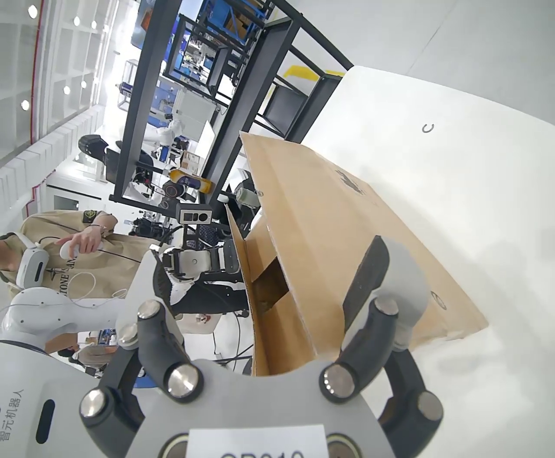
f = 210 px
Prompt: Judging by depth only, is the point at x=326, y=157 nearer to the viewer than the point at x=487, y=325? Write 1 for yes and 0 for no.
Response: 0

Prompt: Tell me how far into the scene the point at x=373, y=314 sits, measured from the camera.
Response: 2.8 inches

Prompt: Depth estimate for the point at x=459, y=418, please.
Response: 9.0 inches

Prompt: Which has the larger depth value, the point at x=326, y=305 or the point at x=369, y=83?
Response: The point at x=369, y=83

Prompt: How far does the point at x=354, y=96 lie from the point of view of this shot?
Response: 19.7 inches

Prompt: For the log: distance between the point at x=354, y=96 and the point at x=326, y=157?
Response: 6.5 inches

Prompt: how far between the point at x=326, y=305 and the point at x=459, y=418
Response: 11.7 inches

